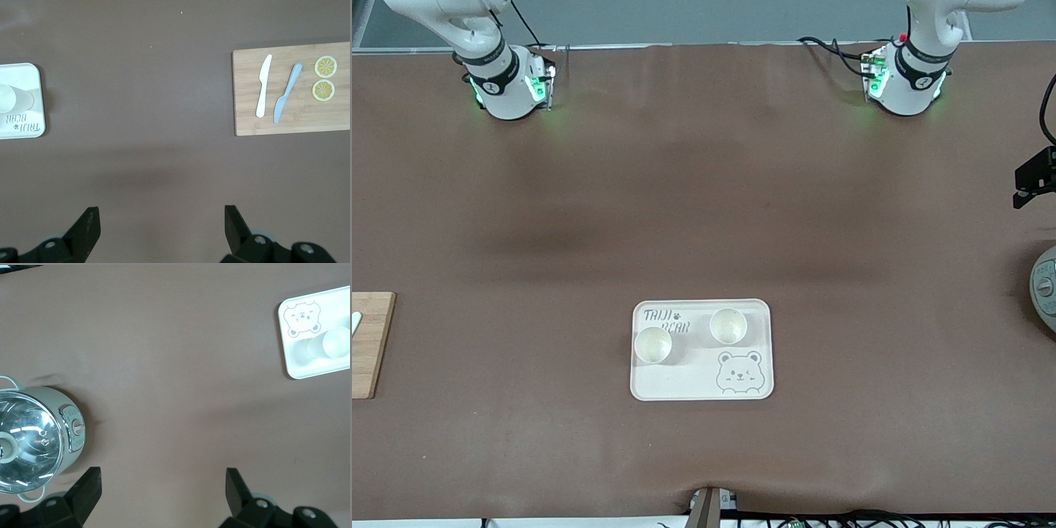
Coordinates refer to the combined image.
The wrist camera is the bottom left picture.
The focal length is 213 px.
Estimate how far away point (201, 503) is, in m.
0.641
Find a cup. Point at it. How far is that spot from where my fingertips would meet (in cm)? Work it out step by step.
Where the fingertips would meet: pixel (163, 479), depth ≈ 16.4 cm
Cup: pixel (334, 344), depth ≈ 50.8 cm
Forward = object depth - fingertip depth = 50.8 - 16.4 = 34.4 cm
Right of the fingertips ≈ 39.0 cm
Down from the fingertips ≈ -19.3 cm
Distance = √(forward² + right² + down²) = √(34.4² + 39.0² + (-19.3)²) = 55.5 cm
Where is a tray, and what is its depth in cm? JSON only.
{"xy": [298, 364], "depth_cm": 59.7}
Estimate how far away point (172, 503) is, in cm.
64.1
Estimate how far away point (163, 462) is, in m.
0.628
